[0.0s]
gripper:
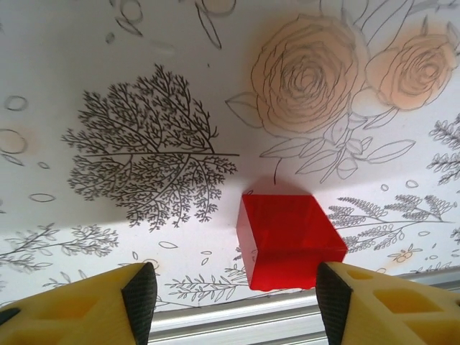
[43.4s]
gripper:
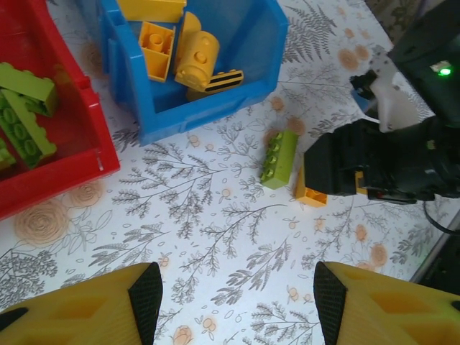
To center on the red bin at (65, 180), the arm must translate left.
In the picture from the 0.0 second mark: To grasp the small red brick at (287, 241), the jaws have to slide right.
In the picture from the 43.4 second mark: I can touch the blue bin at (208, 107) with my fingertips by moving 2.5 centimetres to the left, 1.1 centimetres up and 19.8 centimetres forward.
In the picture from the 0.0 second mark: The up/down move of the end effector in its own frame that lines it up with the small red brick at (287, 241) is 0.9 centimetres up.
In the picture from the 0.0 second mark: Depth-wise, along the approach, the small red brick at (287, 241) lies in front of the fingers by 0.7 centimetres.
